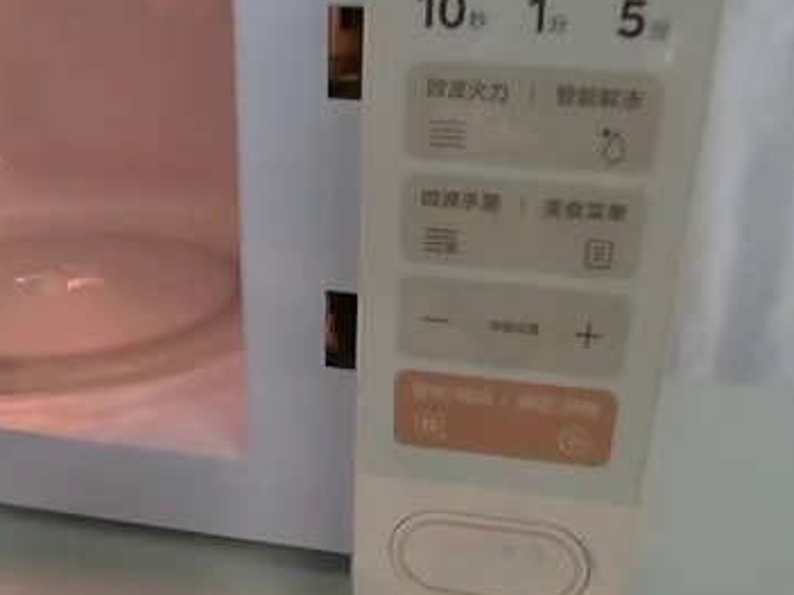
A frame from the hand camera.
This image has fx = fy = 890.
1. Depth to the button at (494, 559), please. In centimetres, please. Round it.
approximately 26 centimetres
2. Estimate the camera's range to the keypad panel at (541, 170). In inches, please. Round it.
approximately 8 inches
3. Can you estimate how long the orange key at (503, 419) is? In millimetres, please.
approximately 59 millimetres
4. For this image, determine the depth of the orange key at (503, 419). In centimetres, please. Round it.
approximately 24 centimetres
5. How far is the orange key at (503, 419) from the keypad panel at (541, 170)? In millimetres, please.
approximately 67 millimetres
